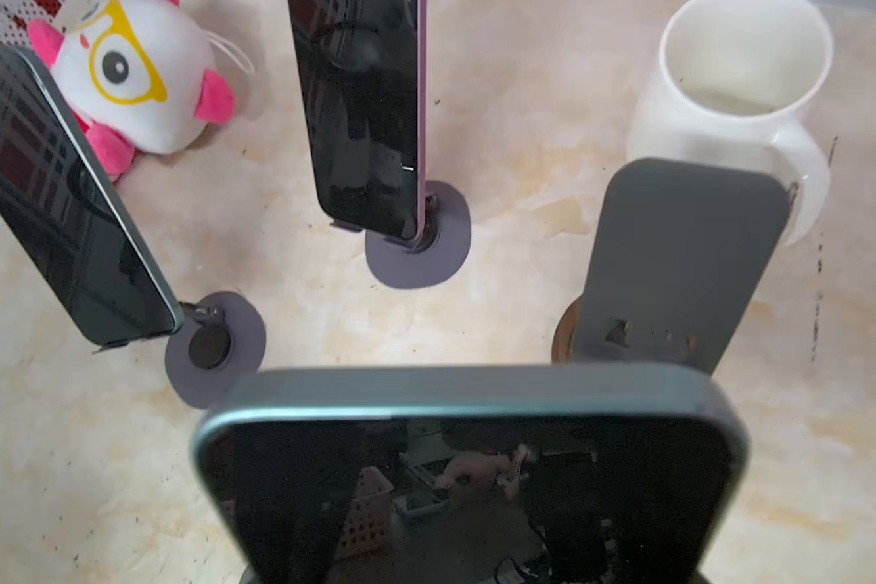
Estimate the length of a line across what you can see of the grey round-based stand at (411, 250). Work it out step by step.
True size ≈ 8.4 cm
Opposite edges: (377, 279), (467, 206)
Size in the image = sqrt((467 - 377)^2 + (279 - 206)^2) = 116 px
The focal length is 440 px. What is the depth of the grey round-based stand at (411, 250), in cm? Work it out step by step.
Depth = focal length * true size / size in the image = 440 * 8.4 / 116 = 31.9 cm
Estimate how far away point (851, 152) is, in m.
0.29
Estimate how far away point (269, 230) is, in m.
0.36
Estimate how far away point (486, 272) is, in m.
0.32
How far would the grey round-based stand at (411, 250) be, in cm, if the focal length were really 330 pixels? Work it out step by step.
Depth = focal length * true size / size in the image = 330 * 8.4 / 116 = 23.9 cm
